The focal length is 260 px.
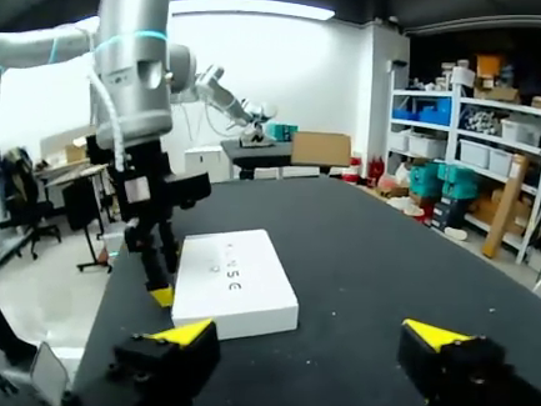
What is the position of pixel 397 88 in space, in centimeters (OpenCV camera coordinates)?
(178.8, -173.2, 323.8)

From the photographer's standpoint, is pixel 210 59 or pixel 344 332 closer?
pixel 344 332

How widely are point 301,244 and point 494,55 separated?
111.94 inches

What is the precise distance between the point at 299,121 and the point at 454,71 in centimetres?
211.4

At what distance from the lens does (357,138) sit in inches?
144.76

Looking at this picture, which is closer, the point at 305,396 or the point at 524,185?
the point at 305,396

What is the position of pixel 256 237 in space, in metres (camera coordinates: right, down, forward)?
(-0.022, 0.056, 0.419)

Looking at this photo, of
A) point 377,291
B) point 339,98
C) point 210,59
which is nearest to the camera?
point 377,291

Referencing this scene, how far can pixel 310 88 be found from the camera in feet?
11.007

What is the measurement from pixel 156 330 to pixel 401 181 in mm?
3383

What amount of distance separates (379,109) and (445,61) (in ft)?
4.067

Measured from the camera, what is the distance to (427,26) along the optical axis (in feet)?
8.435

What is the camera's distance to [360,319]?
0.963 feet

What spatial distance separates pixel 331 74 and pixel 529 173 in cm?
282.0

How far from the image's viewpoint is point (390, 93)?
327.5 cm

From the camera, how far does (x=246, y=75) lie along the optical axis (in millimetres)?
3117

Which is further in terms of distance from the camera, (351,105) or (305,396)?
(351,105)

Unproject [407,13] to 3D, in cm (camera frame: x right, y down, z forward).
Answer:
(171.4, -266.5, 249.8)

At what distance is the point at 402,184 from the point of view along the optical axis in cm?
294.5

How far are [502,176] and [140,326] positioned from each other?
8.747 feet

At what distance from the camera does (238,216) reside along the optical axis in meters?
0.630

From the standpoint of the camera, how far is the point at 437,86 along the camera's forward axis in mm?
2523

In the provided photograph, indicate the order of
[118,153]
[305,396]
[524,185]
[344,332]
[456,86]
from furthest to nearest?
[456,86], [524,185], [344,332], [118,153], [305,396]
